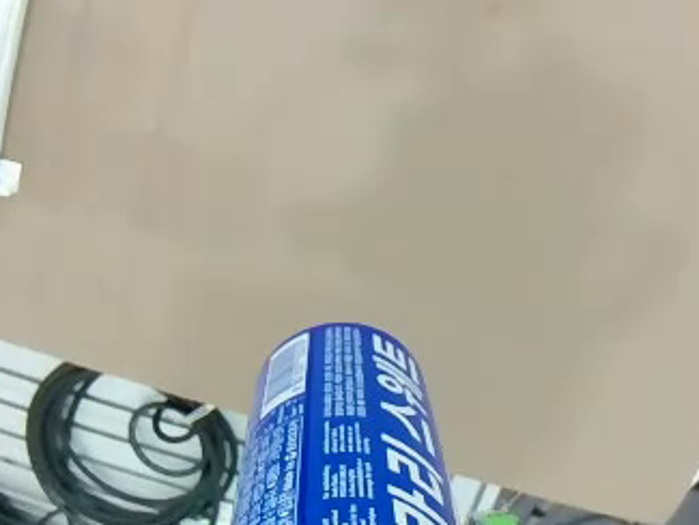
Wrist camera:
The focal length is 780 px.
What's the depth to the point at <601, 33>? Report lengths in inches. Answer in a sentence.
The distance between the lens and the point at <601, 33> is 15.5 in.
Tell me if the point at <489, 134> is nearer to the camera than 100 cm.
Yes
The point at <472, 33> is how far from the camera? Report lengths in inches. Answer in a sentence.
Relative to the camera, the point at <472, 33> sits at a depth of 15.6 in.
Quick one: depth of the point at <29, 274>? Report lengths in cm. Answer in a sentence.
The distance from the camera to the point at <29, 274> is 44.6 cm.
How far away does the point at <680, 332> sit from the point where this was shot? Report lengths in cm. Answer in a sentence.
From the viewpoint of this photo, the point at <680, 332> is 43.8 cm away.
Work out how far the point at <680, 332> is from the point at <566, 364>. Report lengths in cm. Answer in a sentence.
As the crow flies, the point at <680, 332> to the point at <566, 364> is 7.3 cm.
